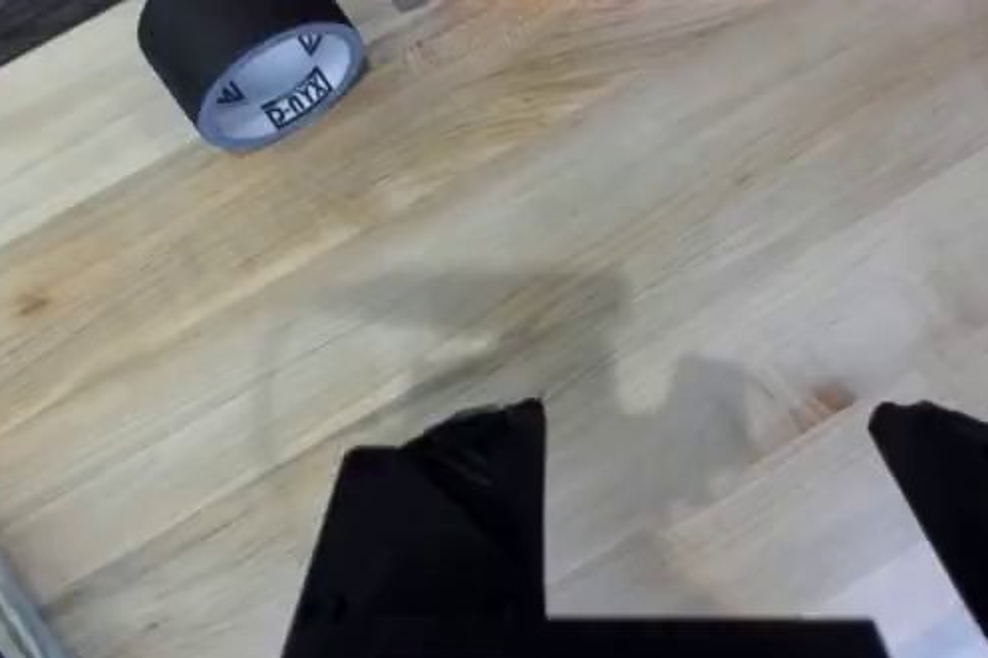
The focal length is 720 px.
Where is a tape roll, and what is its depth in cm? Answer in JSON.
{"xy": [283, 66], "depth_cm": 40.0}
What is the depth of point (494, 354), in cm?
41.4
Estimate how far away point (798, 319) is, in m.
0.423
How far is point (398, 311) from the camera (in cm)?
41.2
